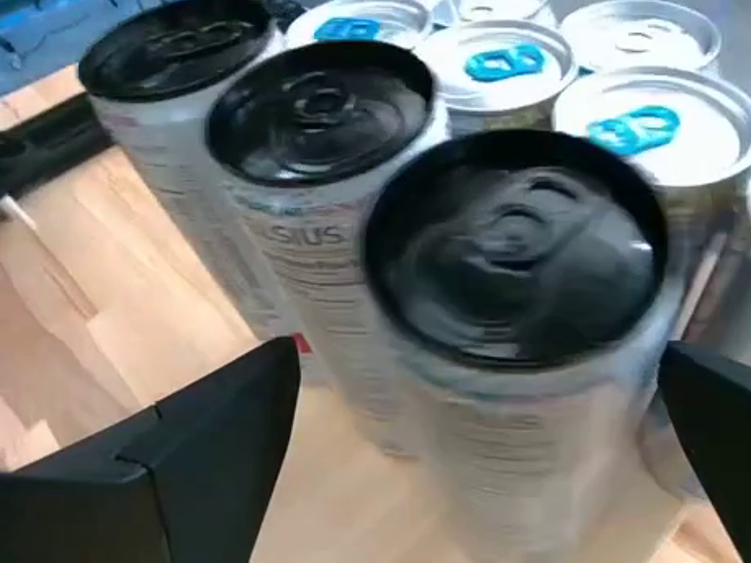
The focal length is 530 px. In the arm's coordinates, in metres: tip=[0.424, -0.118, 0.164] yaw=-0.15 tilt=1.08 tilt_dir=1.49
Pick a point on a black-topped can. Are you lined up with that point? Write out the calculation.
Black-topped can: pixel (514, 259)
Spot straight below the gripper: (493, 358)
Error right in the picture: about 0.006 m
Error up in the picture: about 0.003 m
Picture right, in the arm's axes = (cos(yaw), sin(yaw)) = (cos(-0.15), sin(-0.15)) = (0.989, -0.149)
Picture up, in the arm's axes = (-sin(yaw), cos(yaw)) = (0.149, 0.989)
Move = error right * picture right + error up * picture up = 0.006 * (0.989, -0.149) + 0.003 * (0.149, 0.989) = (0.006, 0.002) m
New position = tip + move = (0.424, -0.118) + (0.006, 0.002) = (0.430, -0.116) m
Distance to move = sqrt(0.006^2 + 0.002^2) = 0.006 m
Lined up (within 0.02 m)? 0.006 < 0.02, so yes
